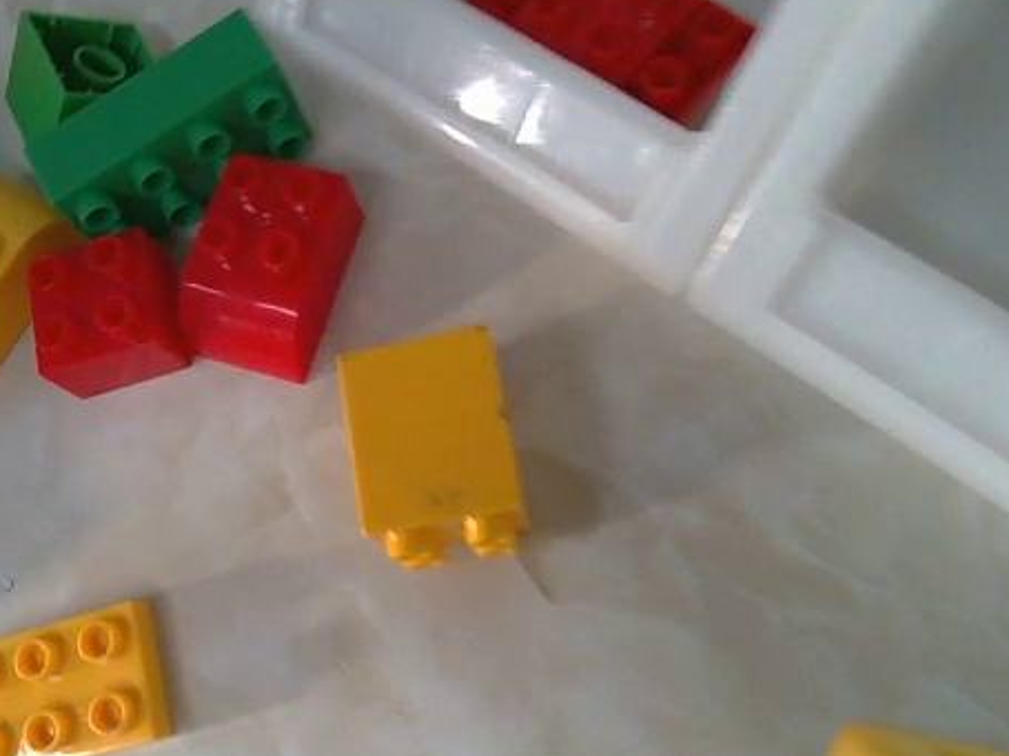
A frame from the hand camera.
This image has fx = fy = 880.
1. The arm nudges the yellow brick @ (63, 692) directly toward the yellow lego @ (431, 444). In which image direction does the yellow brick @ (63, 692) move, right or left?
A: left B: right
B
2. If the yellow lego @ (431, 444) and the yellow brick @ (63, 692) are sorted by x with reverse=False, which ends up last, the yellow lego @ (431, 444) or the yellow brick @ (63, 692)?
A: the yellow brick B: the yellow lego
B
